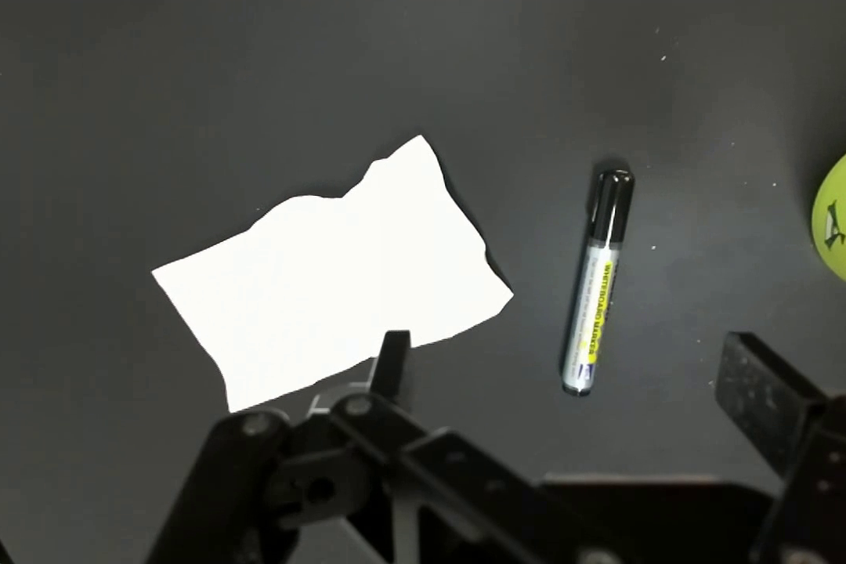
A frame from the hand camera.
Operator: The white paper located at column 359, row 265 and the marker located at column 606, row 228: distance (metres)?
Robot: 0.141 metres
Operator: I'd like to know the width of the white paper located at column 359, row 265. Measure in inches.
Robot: 4.2 inches
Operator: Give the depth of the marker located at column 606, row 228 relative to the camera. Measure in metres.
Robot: 0.301 metres
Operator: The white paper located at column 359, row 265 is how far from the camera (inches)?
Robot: 13.3 inches
